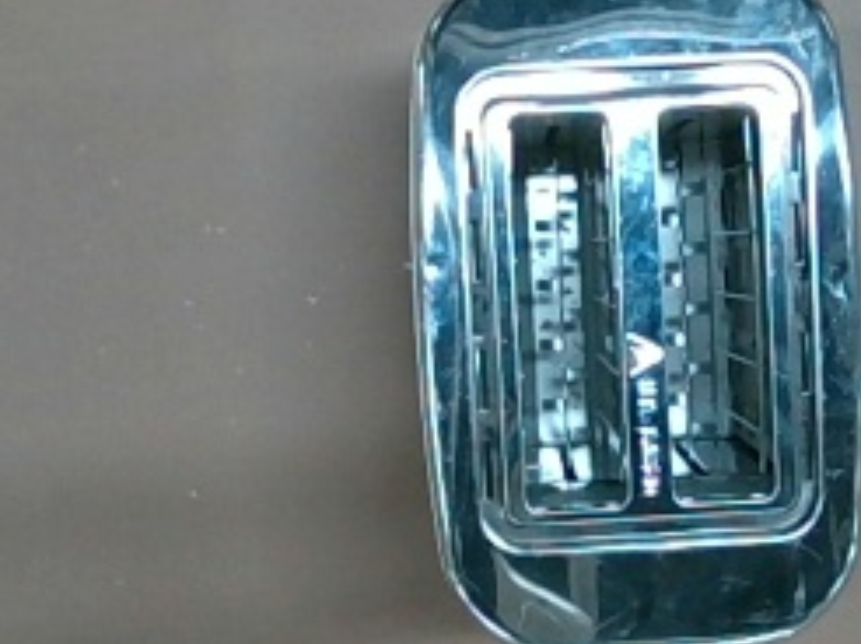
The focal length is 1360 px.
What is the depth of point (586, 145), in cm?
47.6
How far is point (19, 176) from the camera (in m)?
0.644
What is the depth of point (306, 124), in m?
0.646
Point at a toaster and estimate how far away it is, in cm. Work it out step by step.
Pixel: (638, 309)
Edge pixels: (418, 319), (854, 290)
Size in pixels = √((854 − 418)² + (319 − 290)²) = 437 px
Real size ≈ 15.3 cm
Distance = focal length × real size ÷ size in pixels = 1360 × 15.3 ÷ 437 = 47.6 cm
